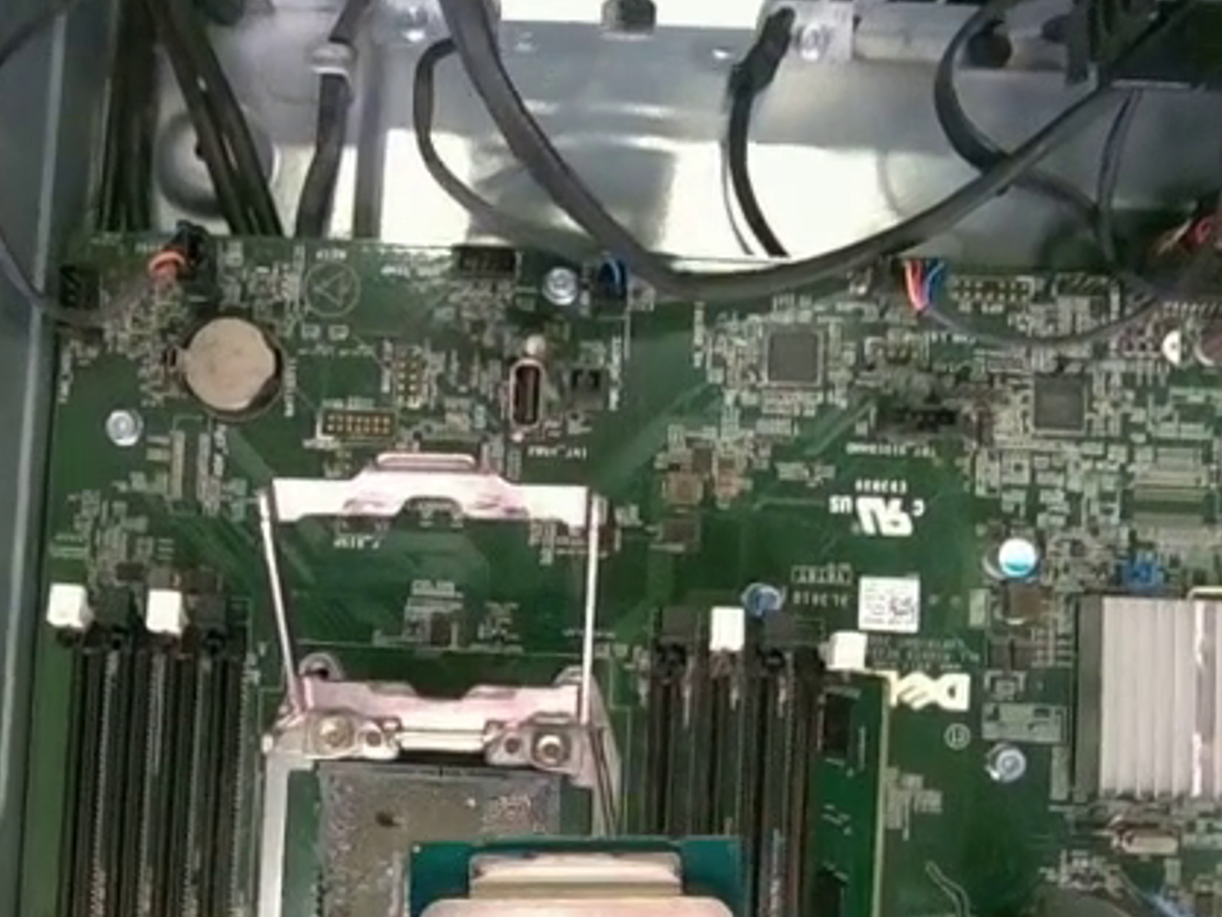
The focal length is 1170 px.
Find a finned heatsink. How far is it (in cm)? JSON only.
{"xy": [1194, 698], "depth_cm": 23.5}
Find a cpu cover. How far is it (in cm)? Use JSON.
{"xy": [435, 502], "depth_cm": 24.8}
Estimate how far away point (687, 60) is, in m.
0.186
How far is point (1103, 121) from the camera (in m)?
0.250
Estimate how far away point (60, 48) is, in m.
0.251
